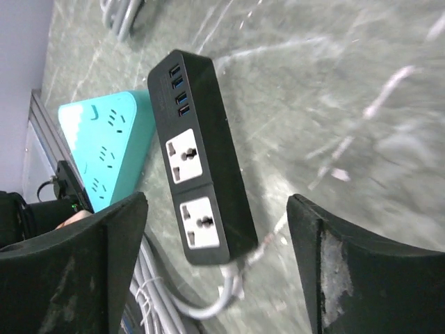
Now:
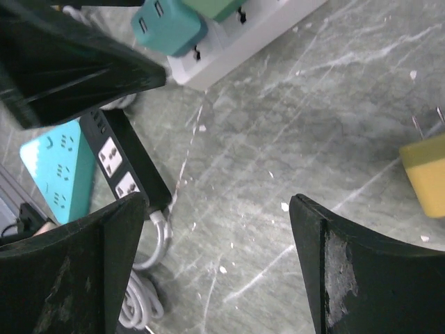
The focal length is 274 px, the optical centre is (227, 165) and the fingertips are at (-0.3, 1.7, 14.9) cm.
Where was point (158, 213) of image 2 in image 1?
[230, 268]
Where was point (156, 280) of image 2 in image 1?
[206, 333]
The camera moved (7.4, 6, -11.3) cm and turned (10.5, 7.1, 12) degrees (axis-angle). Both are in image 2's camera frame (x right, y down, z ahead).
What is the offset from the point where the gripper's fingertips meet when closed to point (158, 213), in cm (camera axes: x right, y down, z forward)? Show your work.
Same point in image 1: (230, 268)
Lens distortion: small
Without the rotation = (230, 268) rotated by (-10.5, -7.1, -12) degrees = (224, 331)
Parallax in y = 331 - 213 = 118 px
Pixels from centre = 331 - 165 = 166 px
Depth = (focal length * move down - pixels from centre * move ahead) / parallax = (274 * 6 - 166 * (-11.3)) / 118 = (1644 - (-1875.8)) / 118 = 3519.8 / 118 = 29.8 cm
Right of the camera = (x - centre x) * depth / focal length = (158 - 227) * 29.8 / 274 = -7.5 cm
Down from the camera = (y - centre y) * depth / focal length = (213 - 165) * 29.8 / 274 = 5.2 cm
Offset = (right, down, depth) - fingertips = (-7.5, 5.2, 29.8) - (-0.3, 1.7, 14.9) = (-7.2, 3.5, 14.9) cm
Between the fingers? no
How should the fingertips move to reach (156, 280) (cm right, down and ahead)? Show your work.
Same point in image 1: (206, 333)
Lens distortion: small
Without the rotation = (206, 333) rotated by (-10.5, -7.1, -12) degrees = (213, 419)
Parallax in y = 419 - 280 = 139 px
Pixels from centre = 419 - 165 = 254 px
Depth = (focal length * move down - pixels from centre * move ahead) / parallax = (274 * 6 - 254 * (-11.3)) / 139 = (1644 - (-2870.2)) / 139 = 4514.2 / 139 = 32.5 cm
Right of the camera ≈ -8.5 cm
Down from the camera ≈ 13.8 cm
Offset = (right, down, depth) - fingertips = (-8.5, 13.8, 32.5) - (-0.3, 1.7, 14.9) = (-8.2, 12.1, 17.6) cm
Between the fingers? no
